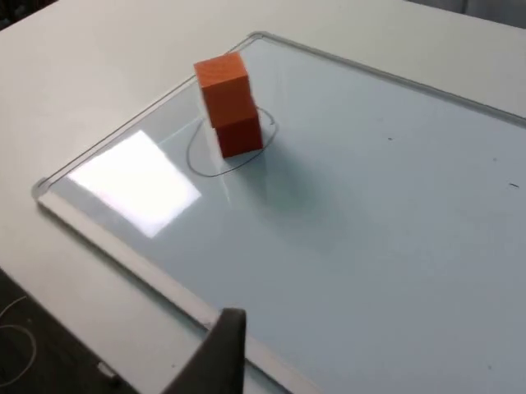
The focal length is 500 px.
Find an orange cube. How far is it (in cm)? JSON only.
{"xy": [223, 82], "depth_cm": 49.5}
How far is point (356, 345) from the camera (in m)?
0.399
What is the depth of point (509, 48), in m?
0.668
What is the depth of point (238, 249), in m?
0.479
